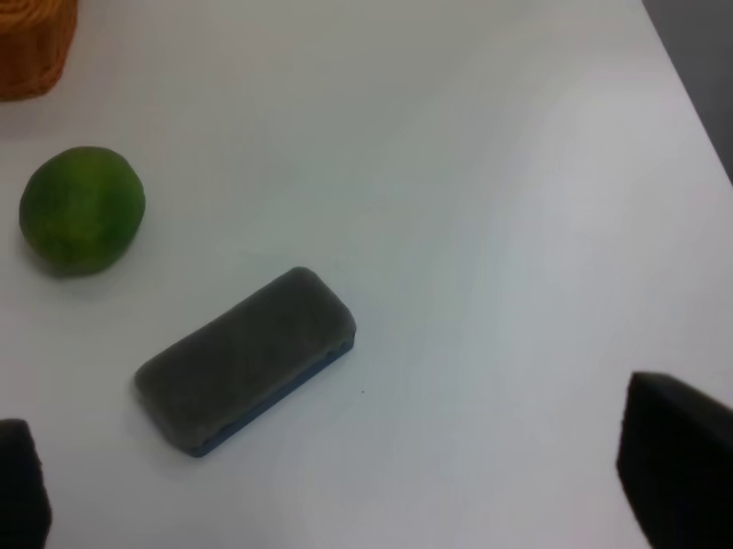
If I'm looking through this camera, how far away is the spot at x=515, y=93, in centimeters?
Roughly 45.1 cm
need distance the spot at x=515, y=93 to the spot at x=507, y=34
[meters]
Roughly 0.044 m
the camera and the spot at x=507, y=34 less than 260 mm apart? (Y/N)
N
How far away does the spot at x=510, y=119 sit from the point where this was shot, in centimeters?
Roughly 44.5 cm
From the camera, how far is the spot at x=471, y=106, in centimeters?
Roughly 44.5 cm
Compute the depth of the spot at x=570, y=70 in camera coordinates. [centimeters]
Roughly 45.9 cm
